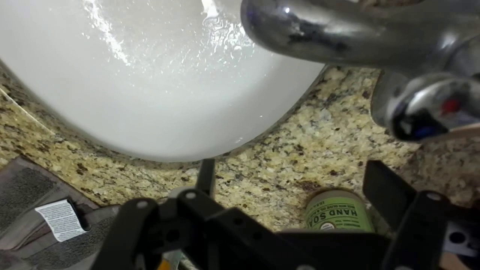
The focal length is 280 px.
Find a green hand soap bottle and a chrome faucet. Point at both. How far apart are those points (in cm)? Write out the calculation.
Green hand soap bottle: pixel (339, 212), depth ≈ 27.4 cm
Chrome faucet: pixel (338, 33), depth ≈ 13.4 cm
Gap in the image plane ≈ 13.6 cm
Depth gap = 27.4 − 13.4 = 14.0 cm
Straight-line distance = √(gap in the image plane² + depth gap²) = √(13.6² + 14.0²) = 19.5 cm
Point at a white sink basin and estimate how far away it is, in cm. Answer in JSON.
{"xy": [157, 112], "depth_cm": 30.7}
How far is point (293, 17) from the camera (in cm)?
13.4
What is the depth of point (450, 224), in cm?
11.2
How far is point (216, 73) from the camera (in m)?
0.266
